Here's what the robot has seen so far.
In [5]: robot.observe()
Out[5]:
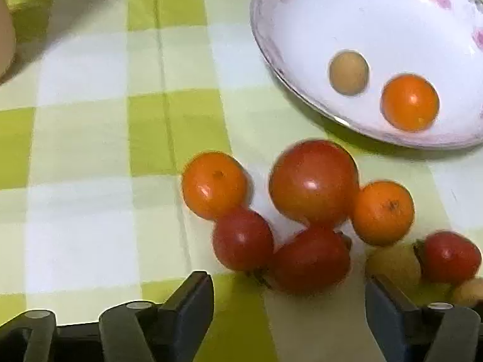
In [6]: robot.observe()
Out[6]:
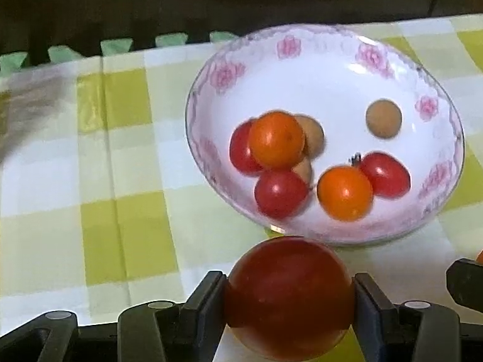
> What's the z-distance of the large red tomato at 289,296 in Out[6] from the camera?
5.1 inches
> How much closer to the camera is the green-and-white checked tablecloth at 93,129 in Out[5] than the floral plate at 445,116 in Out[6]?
2.8 inches
